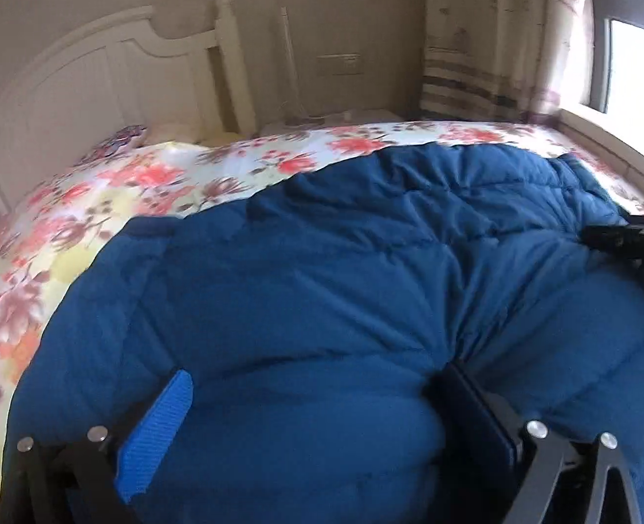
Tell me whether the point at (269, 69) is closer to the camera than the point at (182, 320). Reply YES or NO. NO
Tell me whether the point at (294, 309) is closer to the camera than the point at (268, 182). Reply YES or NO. YES
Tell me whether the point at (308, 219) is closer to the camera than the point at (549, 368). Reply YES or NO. NO
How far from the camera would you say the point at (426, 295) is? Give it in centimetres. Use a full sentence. Looking through the camera, the point at (426, 295) is about 12.6 centimeters away.
